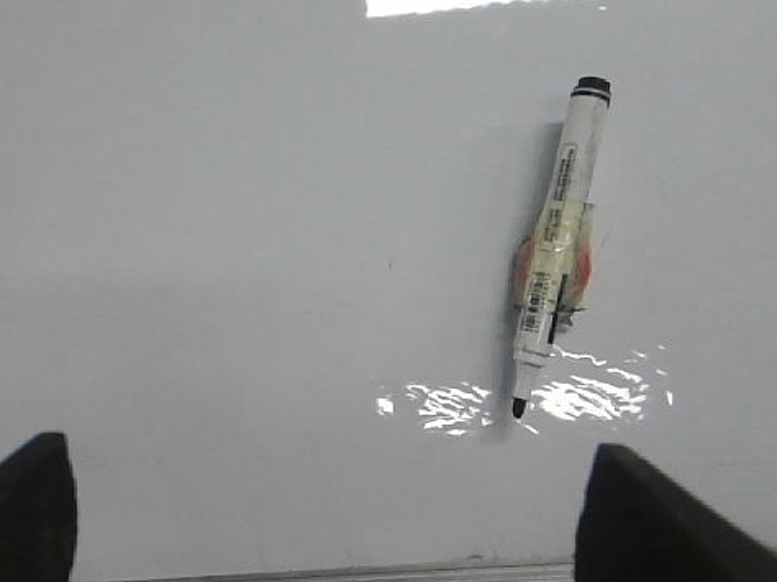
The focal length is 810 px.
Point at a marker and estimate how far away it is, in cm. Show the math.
Position in the image: (548, 307)
Endpoints: (542, 367), (580, 80)
Span in the image = √((580 - 542)² + (367 - 80)²) = 290 px
Physical span ≈ 11.4 cm
Distance = focal length × physical span / span in the image = 810 × 11.4 / 290 = 31.8 cm
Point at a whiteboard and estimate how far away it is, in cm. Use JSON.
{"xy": [172, 209], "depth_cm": 34.0}
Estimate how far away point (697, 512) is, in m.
0.095
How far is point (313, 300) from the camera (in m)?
0.336
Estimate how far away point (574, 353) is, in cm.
33.6
